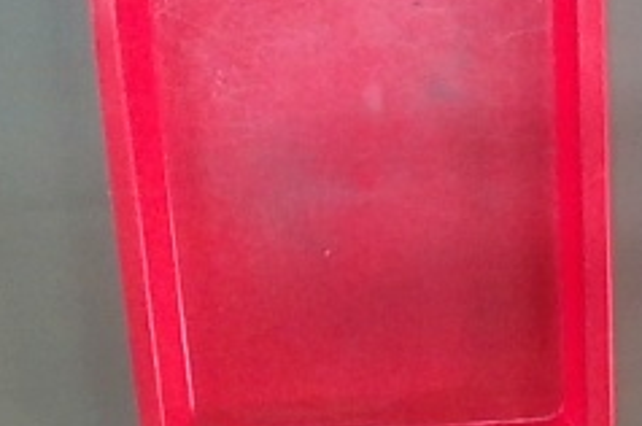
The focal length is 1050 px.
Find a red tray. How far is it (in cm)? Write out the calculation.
Location: (352, 79)
Endpoints: (115, 203), (605, 176)
Apparent size = √((605 - 115)² + (203 - 176)²) = 491 px
Real size ≈ 26.4 cm
Distance = focal length × real size / apparent size = 1050 × 26.4 / 491 = 56.5 cm
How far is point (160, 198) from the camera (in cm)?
57.4
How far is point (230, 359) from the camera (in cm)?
60.1
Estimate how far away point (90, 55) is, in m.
0.568
